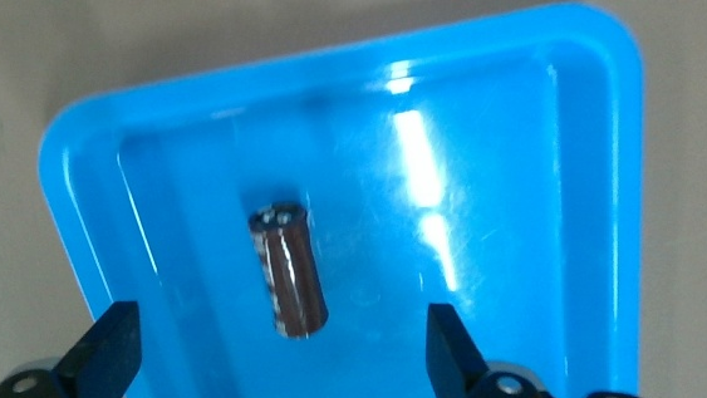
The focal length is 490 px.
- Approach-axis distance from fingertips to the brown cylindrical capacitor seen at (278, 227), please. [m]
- Roughly 0.06 metres.
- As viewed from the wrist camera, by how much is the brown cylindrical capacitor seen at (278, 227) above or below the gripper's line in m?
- 0.02 metres up.
